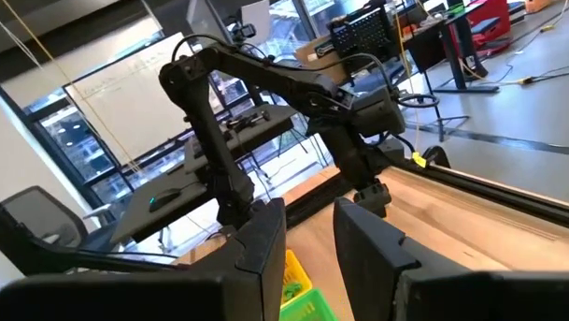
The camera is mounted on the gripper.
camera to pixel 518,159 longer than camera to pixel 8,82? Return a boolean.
False

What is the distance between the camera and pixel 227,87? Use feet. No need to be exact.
10 ft

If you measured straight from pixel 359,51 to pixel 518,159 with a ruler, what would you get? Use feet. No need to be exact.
4 ft

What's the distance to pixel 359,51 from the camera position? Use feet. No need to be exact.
7 ft

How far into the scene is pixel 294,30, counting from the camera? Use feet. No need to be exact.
12 ft

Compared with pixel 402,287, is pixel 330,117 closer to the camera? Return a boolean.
False

